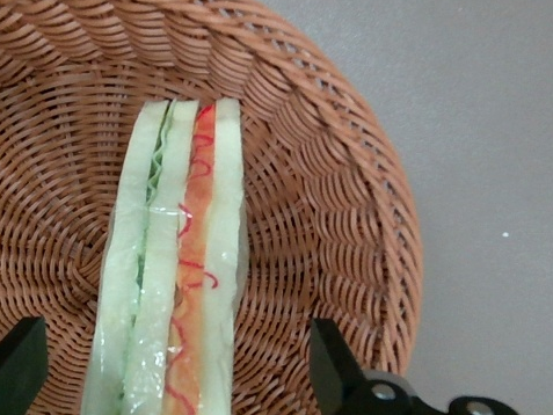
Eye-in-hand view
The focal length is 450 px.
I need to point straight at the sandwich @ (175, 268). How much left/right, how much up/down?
2 millimeters left, then 21 millimeters up.
